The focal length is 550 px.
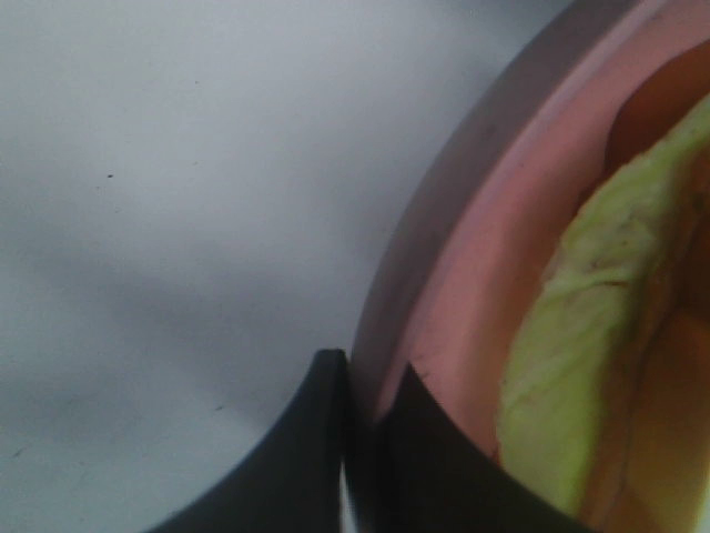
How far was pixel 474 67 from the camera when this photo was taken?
25.7 centimetres

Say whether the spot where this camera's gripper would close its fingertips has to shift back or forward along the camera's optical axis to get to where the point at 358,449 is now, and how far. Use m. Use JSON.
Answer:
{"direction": "back", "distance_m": 0.025}

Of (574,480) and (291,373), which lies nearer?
(574,480)

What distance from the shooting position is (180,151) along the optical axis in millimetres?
217

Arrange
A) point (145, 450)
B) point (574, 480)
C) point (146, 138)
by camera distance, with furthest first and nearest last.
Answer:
point (145, 450), point (146, 138), point (574, 480)

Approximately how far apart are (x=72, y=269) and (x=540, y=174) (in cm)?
18.3

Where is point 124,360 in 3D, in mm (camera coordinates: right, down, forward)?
(-97, 48, 236)

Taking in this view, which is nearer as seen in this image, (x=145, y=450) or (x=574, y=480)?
(x=574, y=480)

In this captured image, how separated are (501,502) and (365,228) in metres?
0.20

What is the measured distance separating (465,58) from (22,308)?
211 millimetres

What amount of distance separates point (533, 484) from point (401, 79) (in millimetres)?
175

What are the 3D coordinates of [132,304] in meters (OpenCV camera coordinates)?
(-0.091, 0.024, 0.229)

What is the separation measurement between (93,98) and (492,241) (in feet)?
0.52

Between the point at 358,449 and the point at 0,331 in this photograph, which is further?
the point at 0,331

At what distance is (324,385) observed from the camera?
0.10 meters

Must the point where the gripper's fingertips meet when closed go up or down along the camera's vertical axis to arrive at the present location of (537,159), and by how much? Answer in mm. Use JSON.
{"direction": "up", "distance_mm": 47}

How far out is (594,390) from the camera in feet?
0.39

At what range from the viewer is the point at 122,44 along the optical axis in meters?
0.20

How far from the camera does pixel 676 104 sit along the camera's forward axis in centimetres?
10.1

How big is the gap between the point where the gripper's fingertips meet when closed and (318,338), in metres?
0.15

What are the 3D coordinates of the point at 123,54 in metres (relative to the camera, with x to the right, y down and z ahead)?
(-0.082, -0.068, 0.200)

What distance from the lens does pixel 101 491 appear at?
0.25 meters

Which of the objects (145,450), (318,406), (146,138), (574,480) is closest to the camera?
(318,406)

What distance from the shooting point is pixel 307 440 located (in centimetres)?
8.1

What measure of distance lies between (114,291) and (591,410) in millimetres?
181

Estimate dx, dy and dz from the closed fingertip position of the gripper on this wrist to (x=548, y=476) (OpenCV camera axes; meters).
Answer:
(0.043, 0.021, 0.005)

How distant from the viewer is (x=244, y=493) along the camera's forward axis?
0.07 m
